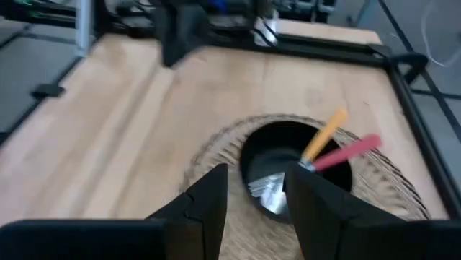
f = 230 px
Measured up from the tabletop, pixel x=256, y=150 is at 22 mm.
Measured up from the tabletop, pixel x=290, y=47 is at 15 mm.
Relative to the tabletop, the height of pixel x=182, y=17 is 195 mm.
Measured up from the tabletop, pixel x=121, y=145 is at 0 mm.
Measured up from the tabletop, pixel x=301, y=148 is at 22 mm.
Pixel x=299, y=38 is 19 mm above the tabletop.
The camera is 340 mm above the tabletop.
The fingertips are 243 mm off the tabletop.
